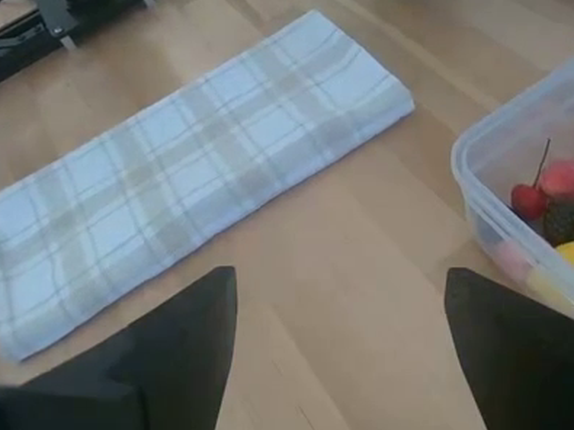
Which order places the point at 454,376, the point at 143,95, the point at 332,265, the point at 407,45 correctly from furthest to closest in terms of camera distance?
1. the point at 143,95
2. the point at 407,45
3. the point at 332,265
4. the point at 454,376

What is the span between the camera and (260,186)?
36.1cm

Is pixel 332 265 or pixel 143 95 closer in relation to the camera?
pixel 332 265

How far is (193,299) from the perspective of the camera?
0.272 feet

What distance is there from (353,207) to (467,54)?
0.180m

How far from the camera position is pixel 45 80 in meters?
0.551

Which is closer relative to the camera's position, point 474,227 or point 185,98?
point 474,227

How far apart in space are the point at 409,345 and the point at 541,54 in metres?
0.271

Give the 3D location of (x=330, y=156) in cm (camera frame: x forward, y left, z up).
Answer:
(36.7, -3.5, 4.6)

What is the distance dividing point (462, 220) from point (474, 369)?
0.798 feet

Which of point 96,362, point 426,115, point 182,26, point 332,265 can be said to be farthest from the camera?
point 182,26

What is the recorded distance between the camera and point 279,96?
40.2cm

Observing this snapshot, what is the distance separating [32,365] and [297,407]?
202mm

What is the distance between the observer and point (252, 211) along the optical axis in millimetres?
364

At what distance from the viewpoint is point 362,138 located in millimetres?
369

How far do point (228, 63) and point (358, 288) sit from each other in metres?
0.258

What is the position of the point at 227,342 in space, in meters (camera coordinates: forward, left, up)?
(0.093, 0.012, -0.025)

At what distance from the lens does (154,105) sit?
0.442m

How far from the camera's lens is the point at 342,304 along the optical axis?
309mm

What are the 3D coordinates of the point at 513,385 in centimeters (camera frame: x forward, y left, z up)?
(7.8, -3.9, -2.9)

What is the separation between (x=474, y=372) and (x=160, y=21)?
1.855 ft

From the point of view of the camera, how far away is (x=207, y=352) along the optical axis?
0.257 ft

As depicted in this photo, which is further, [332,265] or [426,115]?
[426,115]
